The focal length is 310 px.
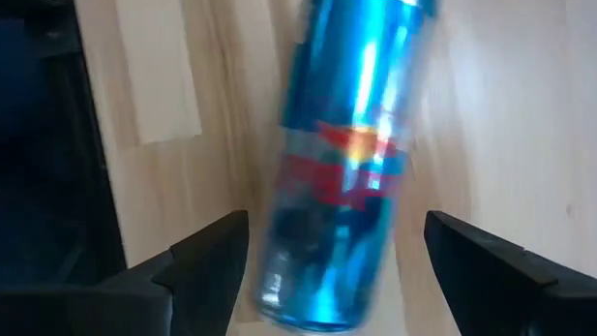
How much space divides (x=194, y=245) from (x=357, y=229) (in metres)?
0.05

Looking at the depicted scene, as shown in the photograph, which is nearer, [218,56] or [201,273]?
[201,273]

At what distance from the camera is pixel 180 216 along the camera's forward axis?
163mm

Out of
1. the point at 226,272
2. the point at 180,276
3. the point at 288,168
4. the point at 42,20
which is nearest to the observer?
the point at 180,276

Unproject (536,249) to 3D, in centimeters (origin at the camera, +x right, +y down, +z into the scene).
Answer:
(11.1, 3.8, 14.3)

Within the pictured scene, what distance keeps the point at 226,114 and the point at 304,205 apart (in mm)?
74

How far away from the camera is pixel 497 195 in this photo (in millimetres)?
143

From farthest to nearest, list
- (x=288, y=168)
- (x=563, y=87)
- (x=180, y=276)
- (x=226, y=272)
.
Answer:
(x=563, y=87) > (x=288, y=168) > (x=226, y=272) > (x=180, y=276)

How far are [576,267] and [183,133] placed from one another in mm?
198

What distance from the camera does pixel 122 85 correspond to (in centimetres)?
16.0

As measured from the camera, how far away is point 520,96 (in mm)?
138

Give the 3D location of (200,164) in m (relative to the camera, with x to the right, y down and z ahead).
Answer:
(-0.049, -0.002, 0.159)

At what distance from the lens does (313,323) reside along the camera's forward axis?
0.10m

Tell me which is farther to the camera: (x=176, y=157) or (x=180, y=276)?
(x=176, y=157)

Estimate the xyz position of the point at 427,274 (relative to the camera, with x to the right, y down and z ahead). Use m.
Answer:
(0.062, 0.052, 0.150)

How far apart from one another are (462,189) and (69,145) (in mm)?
199

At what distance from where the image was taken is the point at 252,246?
16.0 centimetres

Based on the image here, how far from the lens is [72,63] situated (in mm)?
161

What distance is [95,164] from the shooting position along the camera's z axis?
166 mm

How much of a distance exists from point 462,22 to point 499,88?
0.111 feet

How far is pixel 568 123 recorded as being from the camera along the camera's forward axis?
0.14 meters

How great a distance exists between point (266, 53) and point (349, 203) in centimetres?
8.8
